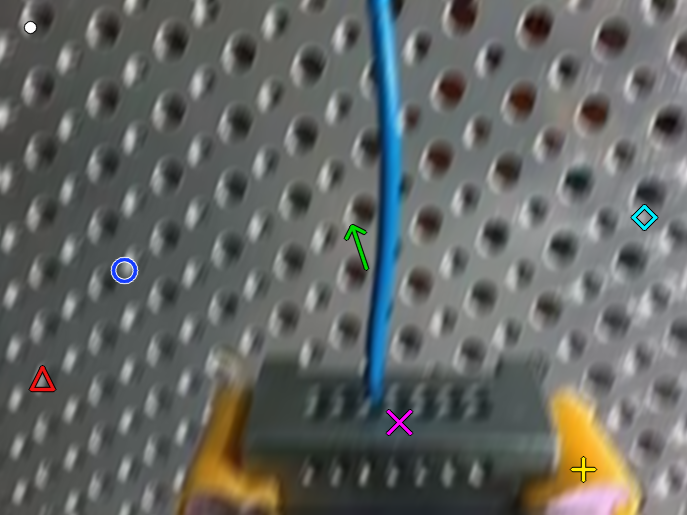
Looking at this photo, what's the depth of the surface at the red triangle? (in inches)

12.2 in

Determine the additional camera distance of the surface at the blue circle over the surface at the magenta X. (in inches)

6.6 in

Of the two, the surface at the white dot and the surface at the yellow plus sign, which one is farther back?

the surface at the white dot

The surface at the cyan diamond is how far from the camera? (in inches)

9.7 in

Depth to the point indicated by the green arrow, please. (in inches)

10.4 in

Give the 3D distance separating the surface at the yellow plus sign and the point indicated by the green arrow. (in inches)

6.2 in

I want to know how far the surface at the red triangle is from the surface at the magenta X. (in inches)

8.8 in

